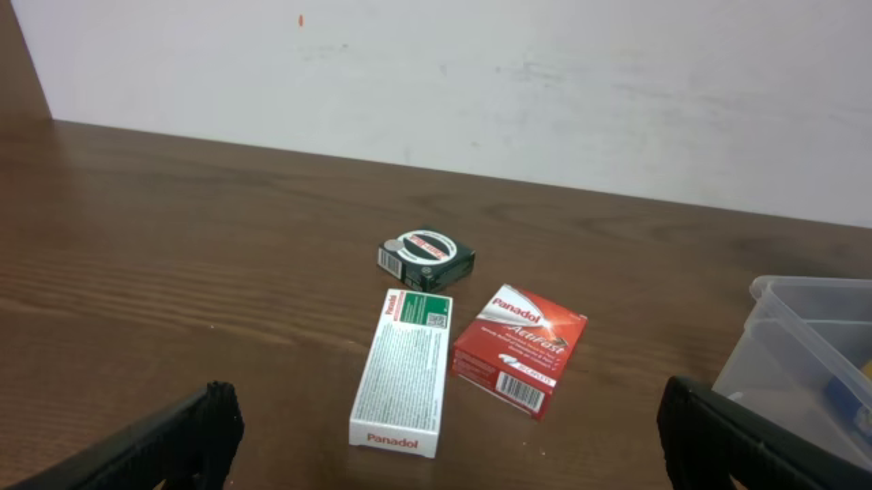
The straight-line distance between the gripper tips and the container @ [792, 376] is 9.8 inches.
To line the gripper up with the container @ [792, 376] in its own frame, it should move 7.7 inches to the right and 3.9 inches down.
